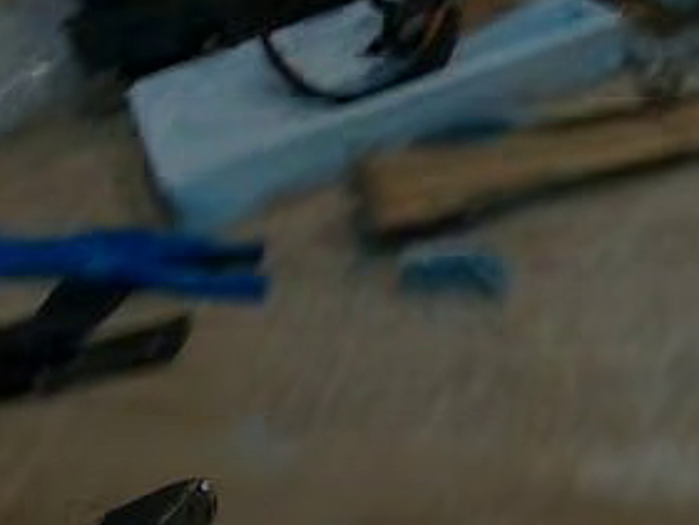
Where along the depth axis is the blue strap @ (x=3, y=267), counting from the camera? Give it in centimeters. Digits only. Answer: 33.3
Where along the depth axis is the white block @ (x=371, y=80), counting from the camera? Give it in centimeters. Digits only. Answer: 36.2
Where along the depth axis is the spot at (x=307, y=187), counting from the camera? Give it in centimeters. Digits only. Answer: 33.5
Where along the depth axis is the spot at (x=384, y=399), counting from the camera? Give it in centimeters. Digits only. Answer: 24.0
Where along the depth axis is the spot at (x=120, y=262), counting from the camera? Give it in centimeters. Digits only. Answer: 31.7
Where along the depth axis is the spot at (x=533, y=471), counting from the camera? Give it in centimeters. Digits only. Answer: 21.1
